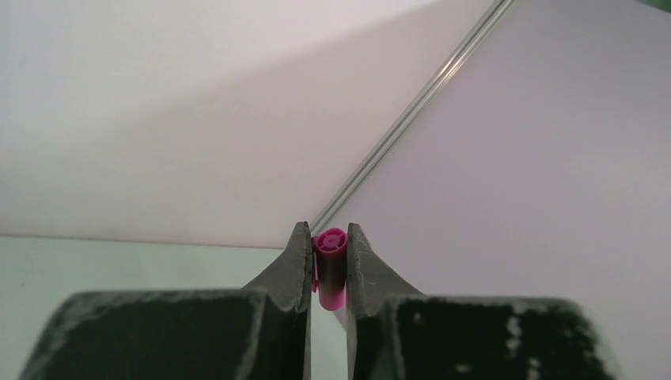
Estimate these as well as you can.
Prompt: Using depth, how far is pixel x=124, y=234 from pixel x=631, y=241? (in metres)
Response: 0.903m.

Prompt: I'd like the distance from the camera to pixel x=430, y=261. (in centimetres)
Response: 79.2cm.

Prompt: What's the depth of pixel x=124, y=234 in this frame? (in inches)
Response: 23.8in.

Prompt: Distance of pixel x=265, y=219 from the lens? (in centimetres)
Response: 81.5cm.

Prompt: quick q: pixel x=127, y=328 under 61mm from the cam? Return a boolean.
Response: True

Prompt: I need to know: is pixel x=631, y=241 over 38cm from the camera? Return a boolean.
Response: True

